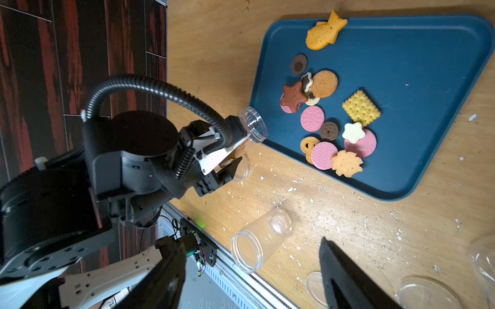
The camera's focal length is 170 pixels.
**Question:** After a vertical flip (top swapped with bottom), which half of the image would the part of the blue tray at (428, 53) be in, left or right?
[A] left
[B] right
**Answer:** [B] right

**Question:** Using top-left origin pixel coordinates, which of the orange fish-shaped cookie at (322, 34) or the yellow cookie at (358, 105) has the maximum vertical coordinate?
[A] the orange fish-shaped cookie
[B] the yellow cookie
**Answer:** [B] the yellow cookie

